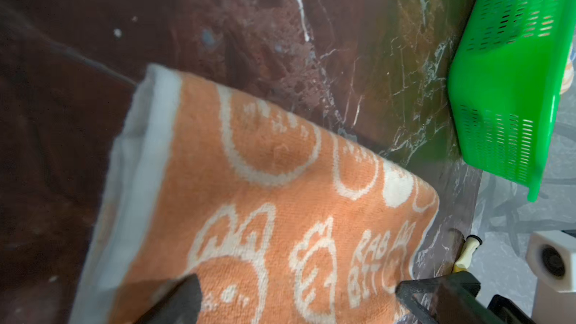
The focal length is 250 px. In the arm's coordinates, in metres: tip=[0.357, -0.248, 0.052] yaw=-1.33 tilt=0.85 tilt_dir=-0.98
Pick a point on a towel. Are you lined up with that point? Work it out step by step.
Towel: pixel (271, 224)
Where the gripper would land if it went straight down: (266, 261)
Error right in the picture ~ 0.002 m
Error up in the picture ~ 0.017 m
Picture right, in the arm's axes = (cos(yaw), sin(yaw)) = (cos(-1.33), sin(-1.33)) = (0.238, -0.971)
Picture up, in the arm's axes = (-sin(yaw), cos(yaw)) = (0.971, 0.238)
Move = error right * picture right + error up * picture up = 0.002 * (0.238, -0.971) + 0.017 * (0.971, 0.238) = (0.017, 0.002) m
New position = tip + move = (0.357, -0.248) + (0.017, 0.002) = (0.374, -0.246) m
Length of the move = sqrt(0.017**2 + 0.002**2) = 0.017 m
Lined up (within 0.02 m)? 0.017 < 0.02, so yes
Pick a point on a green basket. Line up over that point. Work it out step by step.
Green basket: pixel (516, 49)
Where the gripper would land if it went straight down: (266, 261)
Error right in the picture ~ 0.240 m
Error up in the picture ~ 0.110 m
Picture right, in the arm's axes = (cos(yaw), sin(yaw)) = (cos(-1.33), sin(-1.33)) = (0.238, -0.971)
Picture up, in the arm's axes = (-sin(yaw), cos(yaw)) = (0.971, 0.238)
Move = error right * picture right + error up * picture up = 0.240 * (0.238, -0.971) + 0.110 * (0.971, 0.238) = (0.164, -0.207) m
New position = tip + move = (0.357, -0.248) + (0.164, -0.207) = (0.521, -0.455) m
Length of the move = sqrt(0.164**2 + (-0.207)**2) = 0.264 m
Lined up before moving (within 0.02 m)? 0.264 >= 0.02, so no
